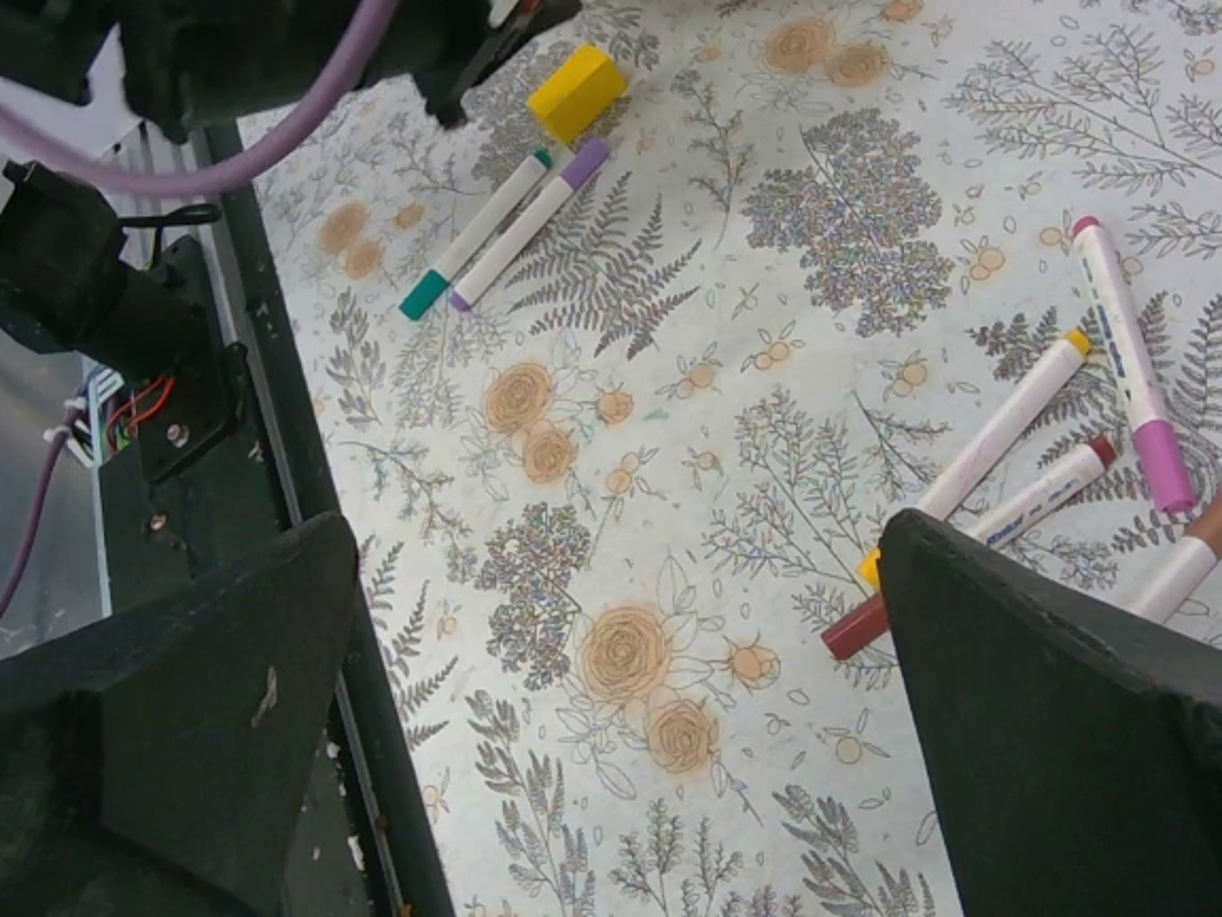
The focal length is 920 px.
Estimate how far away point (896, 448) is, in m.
0.36
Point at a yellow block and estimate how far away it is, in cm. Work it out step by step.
Pixel: (584, 88)
Opposite edges: (543, 127), (611, 60)
Apparent span = √((611 − 543)² + (127 − 60)²) = 95 px
Real span ≈ 5.4 cm
Depth = focal length × real span / apparent span = 920 × 5.4 / 95 = 52.3 cm
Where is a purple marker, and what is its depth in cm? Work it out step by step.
Pixel: (465, 291)
Opposite edges: (455, 304), (604, 143)
Apparent span = √((604 − 455)² + (304 − 143)²) = 219 px
Real span ≈ 12.2 cm
Depth = focal length × real span / apparent span = 920 × 12.2 / 219 = 51.3 cm
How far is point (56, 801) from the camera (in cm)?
7.1
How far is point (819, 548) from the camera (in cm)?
36.0
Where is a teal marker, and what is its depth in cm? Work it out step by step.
Pixel: (535, 164)
Opposite edges: (405, 315), (546, 153)
Apparent span = √((546 − 405)² + (315 − 153)²) = 215 px
Real span ≈ 12.2 cm
Depth = focal length × real span / apparent span = 920 × 12.2 / 215 = 52.2 cm
